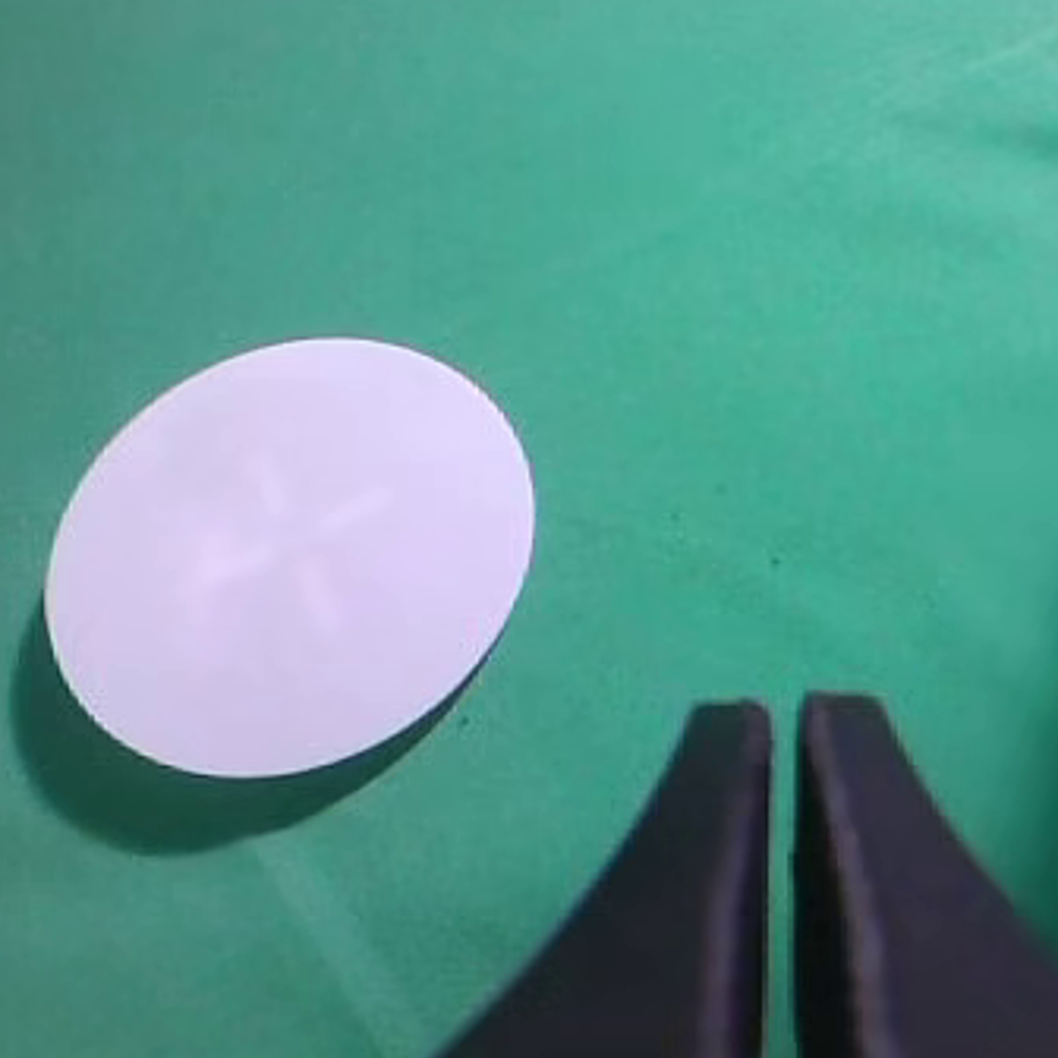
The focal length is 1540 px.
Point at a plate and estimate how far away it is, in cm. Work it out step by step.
Position in the image: (294, 552)
Opposite edges: (61, 672), (520, 443)
Apparent size = sqrt((520 - 61)**2 + (672 - 443)**2) = 513 px
True size ~ 12.0 cm
Depth = focal length * true size / apparent size = 1540 * 12.0 / 513 = 36.0 cm
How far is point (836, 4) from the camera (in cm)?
44.7
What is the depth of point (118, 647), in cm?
37.2
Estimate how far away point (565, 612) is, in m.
0.365
